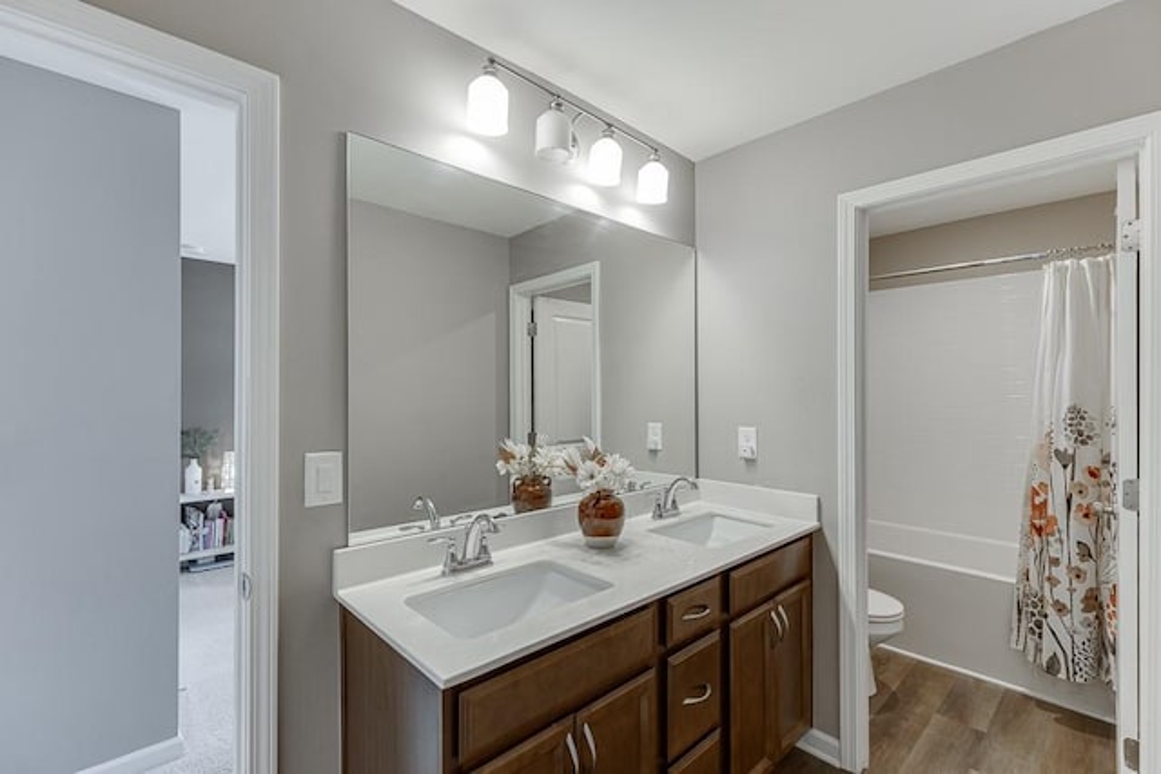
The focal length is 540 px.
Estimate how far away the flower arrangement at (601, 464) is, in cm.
183.3
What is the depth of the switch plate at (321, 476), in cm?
134.6
